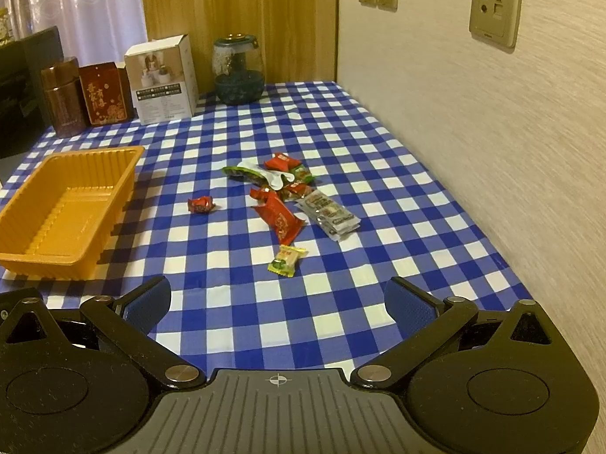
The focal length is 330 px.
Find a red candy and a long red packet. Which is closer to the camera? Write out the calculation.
Red candy: pixel (201, 205), depth ≈ 45.6 cm
Long red packet: pixel (281, 219), depth ≈ 40.8 cm
Depths: 40.8 < 45.6
Closer: long red packet
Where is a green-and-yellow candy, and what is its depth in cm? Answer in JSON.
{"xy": [287, 260], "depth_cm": 37.6}
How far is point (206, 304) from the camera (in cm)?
34.1
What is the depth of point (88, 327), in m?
0.074
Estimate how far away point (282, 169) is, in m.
0.509
